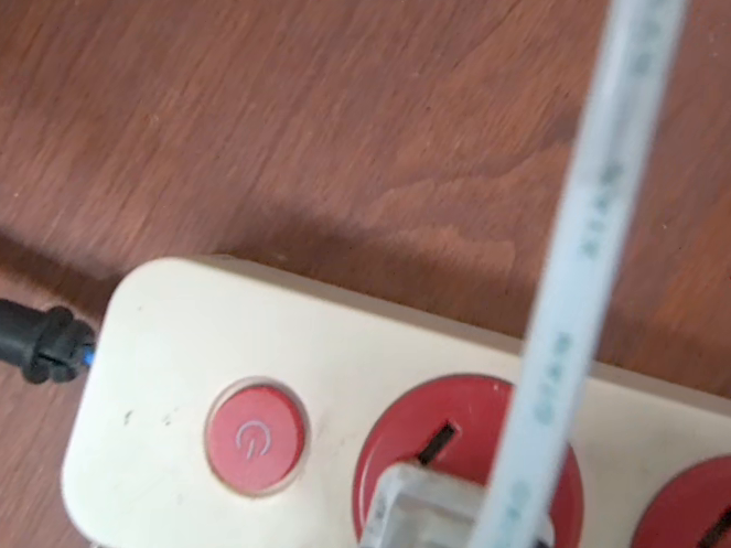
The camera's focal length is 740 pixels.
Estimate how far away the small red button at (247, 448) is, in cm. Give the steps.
Real size ≈ 1.7 cm
Endpoints: (224, 483), (286, 391)
Apparent size = sqrt((286 - 224)^2 + (483 - 391)^2) = 111 px
Depth = focal length * real size / apparent size = 740 * 1.7 / 111 = 11.3 cm
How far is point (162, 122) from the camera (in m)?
0.149
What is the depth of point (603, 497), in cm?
11.7
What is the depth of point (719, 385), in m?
0.140
